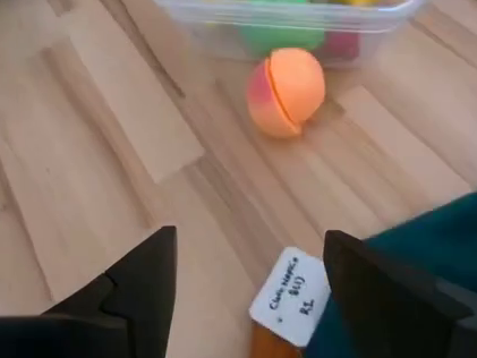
How wide does the hand have to open to take the white card?
[A] 2 cm [B] 6 cm [C] 3 cm
=> C
What depth does the camera see the container at?
[A] 6 cm [B] 9 cm [C] 24 cm [D] 15 cm
=> C
Find the depth of the white card.
[A] 32 cm [B] 50 cm [C] 77 cm [D] 21 cm
=> D
